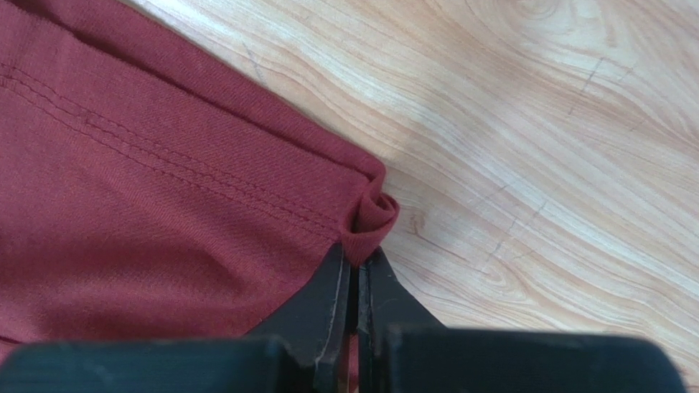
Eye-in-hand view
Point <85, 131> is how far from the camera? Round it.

13 cm

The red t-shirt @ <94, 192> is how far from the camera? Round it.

14 cm

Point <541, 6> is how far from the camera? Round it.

12 cm

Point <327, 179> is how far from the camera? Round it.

14 cm

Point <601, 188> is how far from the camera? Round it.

15 cm

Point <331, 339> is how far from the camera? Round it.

8 cm

